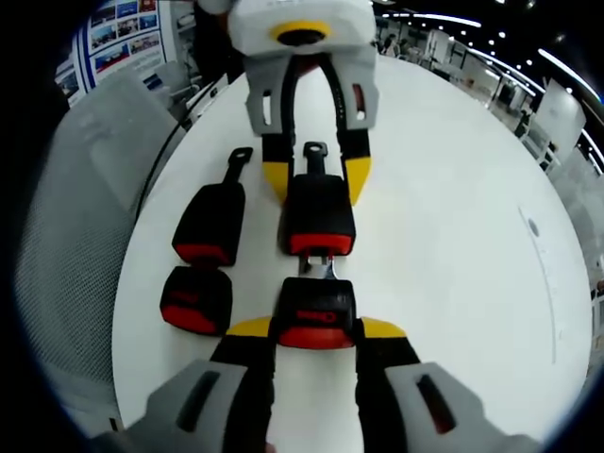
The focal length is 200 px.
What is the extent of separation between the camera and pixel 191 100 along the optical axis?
0.45m

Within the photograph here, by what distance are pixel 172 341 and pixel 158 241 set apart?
0.10 meters

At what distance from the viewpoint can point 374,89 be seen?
0.11m

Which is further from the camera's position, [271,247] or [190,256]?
[271,247]

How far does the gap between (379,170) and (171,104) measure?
71.92 inches

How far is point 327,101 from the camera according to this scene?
328 mm

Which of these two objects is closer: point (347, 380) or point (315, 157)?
point (347, 380)

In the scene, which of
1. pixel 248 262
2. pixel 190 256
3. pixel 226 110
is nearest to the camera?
pixel 190 256

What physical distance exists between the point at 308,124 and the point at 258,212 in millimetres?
177

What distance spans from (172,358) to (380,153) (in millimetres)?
319

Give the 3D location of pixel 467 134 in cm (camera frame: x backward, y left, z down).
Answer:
(-32.2, -38.3, -23.3)

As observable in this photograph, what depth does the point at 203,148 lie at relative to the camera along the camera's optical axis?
244 millimetres

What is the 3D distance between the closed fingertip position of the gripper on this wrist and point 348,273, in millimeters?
49

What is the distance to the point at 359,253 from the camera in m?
0.16

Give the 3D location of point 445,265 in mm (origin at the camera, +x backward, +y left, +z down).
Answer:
(-156, -131, 32)

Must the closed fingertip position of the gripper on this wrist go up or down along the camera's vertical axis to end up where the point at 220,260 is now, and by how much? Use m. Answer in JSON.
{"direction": "up", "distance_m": 0.041}

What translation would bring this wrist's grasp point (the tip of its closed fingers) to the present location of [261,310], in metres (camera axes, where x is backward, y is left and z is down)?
(-0.011, 0.038, -0.003)

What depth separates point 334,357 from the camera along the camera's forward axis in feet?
0.39

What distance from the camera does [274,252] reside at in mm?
162

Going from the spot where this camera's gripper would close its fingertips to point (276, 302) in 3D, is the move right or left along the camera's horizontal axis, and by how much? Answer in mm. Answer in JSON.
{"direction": "left", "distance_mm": 27}

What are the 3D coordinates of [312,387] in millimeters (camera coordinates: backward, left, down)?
(-108, -3, 108)

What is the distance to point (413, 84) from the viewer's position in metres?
0.51

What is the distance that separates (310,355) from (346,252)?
0.264 ft

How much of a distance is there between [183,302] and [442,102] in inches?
30.18

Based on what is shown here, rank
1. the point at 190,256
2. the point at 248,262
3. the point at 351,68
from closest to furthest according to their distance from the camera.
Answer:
the point at 351,68 < the point at 190,256 < the point at 248,262

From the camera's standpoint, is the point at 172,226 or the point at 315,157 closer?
the point at 172,226

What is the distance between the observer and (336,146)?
0.789ft
